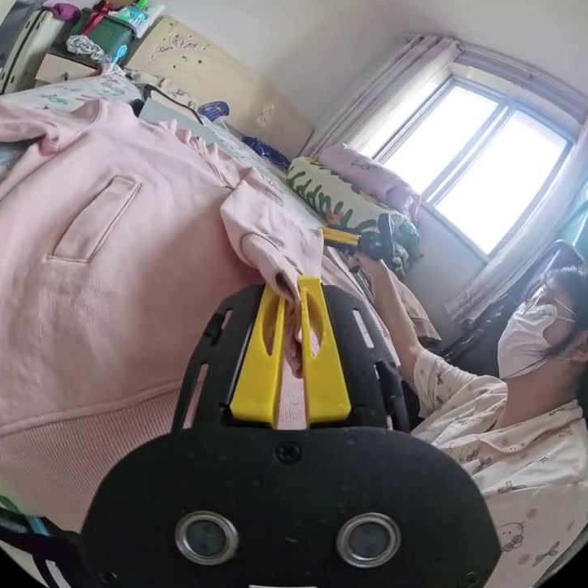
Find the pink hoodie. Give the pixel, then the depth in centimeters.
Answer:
(96, 265), 12.7 centimeters

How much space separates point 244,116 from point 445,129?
2.039m

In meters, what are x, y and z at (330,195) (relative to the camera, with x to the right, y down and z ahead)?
(0.219, -0.591, 1.273)

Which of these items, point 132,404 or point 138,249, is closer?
point 132,404

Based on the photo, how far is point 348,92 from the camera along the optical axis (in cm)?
191.3

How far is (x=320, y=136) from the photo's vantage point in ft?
6.864

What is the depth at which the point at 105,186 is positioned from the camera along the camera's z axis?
0.601 ft

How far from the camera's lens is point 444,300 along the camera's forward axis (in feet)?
4.442

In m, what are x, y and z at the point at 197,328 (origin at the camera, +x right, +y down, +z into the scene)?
(-0.079, 0.029, 0.176)

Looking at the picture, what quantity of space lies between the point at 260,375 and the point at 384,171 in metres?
1.498

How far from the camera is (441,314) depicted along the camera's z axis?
132.9 cm

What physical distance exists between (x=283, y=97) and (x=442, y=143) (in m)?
1.712

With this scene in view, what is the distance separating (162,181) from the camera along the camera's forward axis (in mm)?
269

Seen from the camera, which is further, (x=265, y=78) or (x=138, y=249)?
(x=265, y=78)

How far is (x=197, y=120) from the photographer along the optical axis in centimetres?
117.3

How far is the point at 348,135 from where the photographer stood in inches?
71.78

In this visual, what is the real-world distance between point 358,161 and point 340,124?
1.020m

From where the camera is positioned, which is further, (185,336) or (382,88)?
(382,88)
